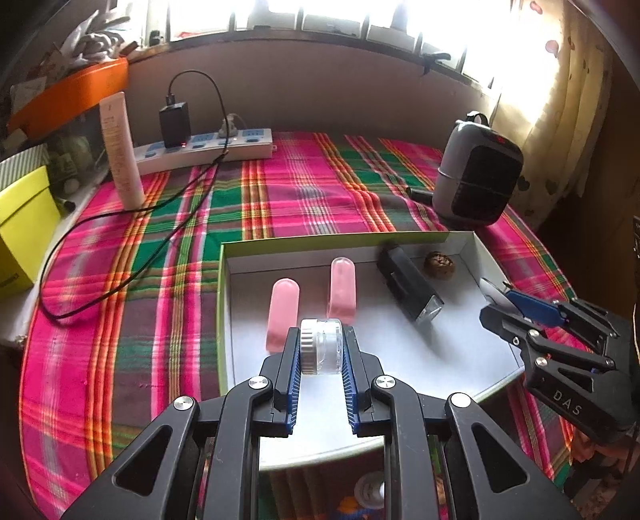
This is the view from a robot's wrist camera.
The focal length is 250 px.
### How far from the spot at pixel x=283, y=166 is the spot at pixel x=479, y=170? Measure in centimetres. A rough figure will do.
Around 26 cm, point to point.

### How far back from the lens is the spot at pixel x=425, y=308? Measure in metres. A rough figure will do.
The depth is 0.17 m.

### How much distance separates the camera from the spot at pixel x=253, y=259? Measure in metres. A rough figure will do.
Approximately 0.18 m.

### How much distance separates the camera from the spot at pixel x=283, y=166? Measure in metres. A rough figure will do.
The depth is 0.32 m.

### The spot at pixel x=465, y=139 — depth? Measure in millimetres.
Roughly 207 mm from the viewpoint.

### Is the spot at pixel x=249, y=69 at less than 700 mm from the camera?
yes

